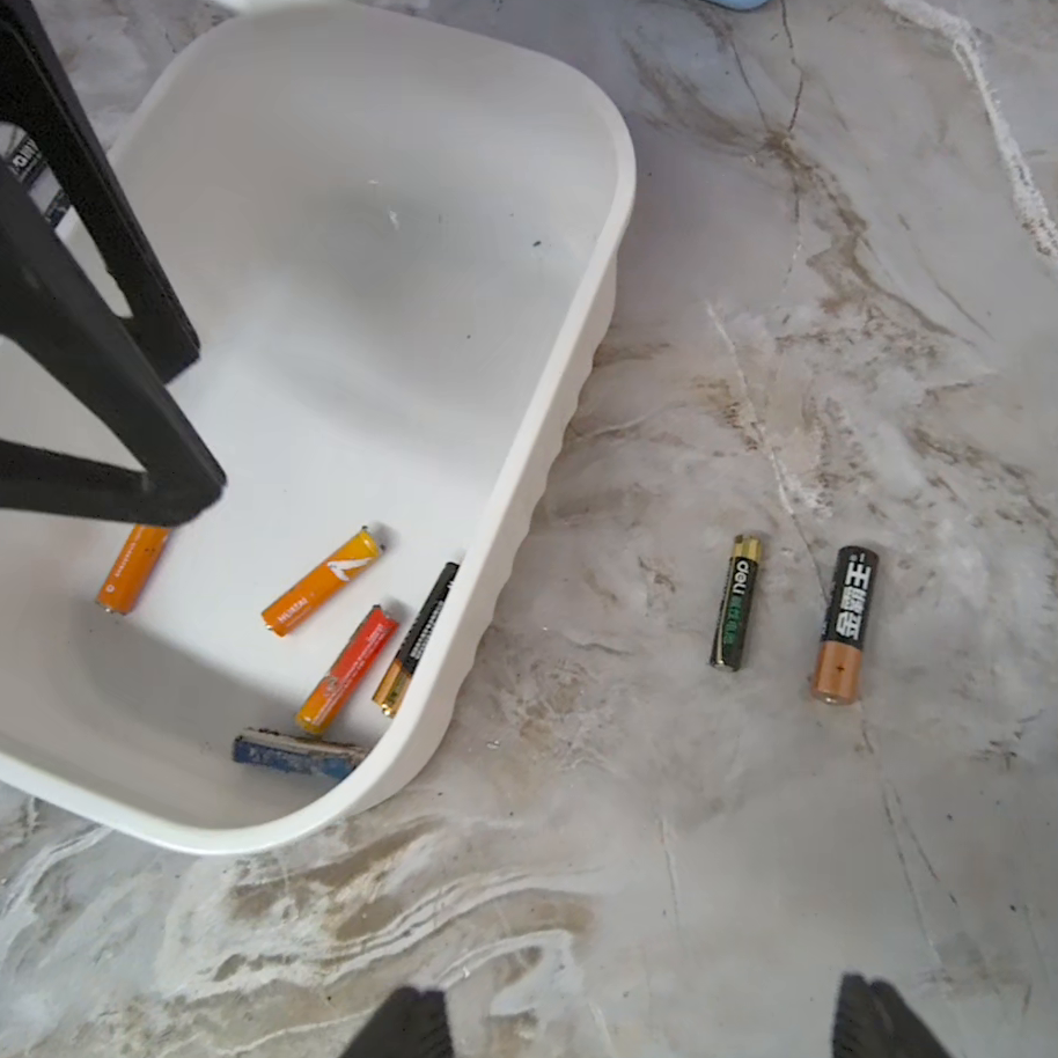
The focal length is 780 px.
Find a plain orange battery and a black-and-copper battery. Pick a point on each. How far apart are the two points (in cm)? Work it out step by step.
Plain orange battery: at (140, 552), depth ~ 26.7 cm
Black-and-copper battery: at (835, 688), depth ~ 24.7 cm
Offset across the image ~ 23.6 cm
Depth offset = 26.7 - 24.7 = 2.0 cm
Total distance = sqrt(offset across the image**2 + depth offset**2) = sqrt(23.6**2 + 2.0**2) = 23.7 cm
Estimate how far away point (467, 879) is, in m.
0.244
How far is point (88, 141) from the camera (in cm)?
15.7
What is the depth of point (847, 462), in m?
0.283
